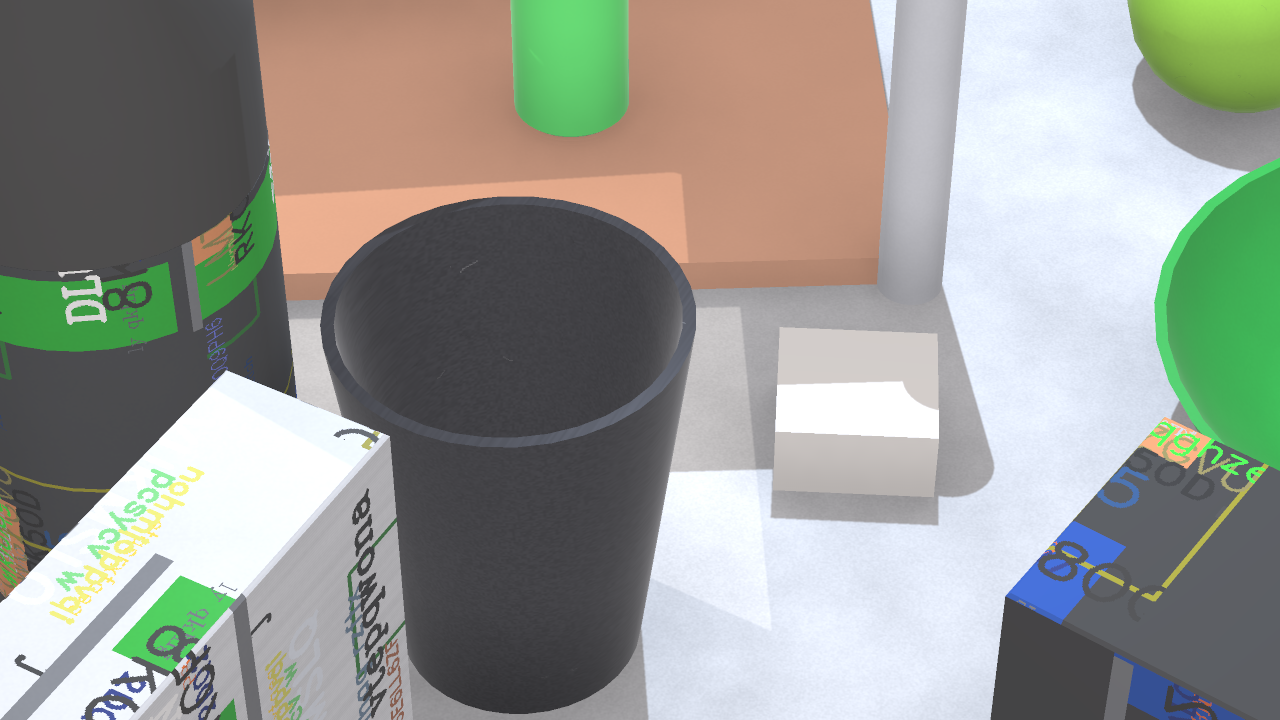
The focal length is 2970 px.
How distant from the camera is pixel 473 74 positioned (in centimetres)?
87.1

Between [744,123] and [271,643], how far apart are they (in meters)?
0.363

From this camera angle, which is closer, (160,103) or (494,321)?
(160,103)

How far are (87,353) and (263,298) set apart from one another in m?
0.042

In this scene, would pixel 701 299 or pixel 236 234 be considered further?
pixel 701 299

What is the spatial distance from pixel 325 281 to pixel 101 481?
18.4cm

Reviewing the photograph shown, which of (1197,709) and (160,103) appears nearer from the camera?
(160,103)

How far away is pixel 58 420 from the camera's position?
0.621 m

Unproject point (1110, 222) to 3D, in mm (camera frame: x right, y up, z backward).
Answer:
(132, 39, -836)

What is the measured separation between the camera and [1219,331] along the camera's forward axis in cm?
77.3

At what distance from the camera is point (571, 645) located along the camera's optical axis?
686mm

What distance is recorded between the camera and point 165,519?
1.710 feet

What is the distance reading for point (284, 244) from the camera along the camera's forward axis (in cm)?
81.4

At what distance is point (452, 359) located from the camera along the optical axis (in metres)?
0.705

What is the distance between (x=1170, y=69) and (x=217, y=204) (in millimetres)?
350

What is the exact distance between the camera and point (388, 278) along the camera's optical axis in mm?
681

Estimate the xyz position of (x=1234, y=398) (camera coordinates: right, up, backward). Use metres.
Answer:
(0.153, -0.010, -0.763)
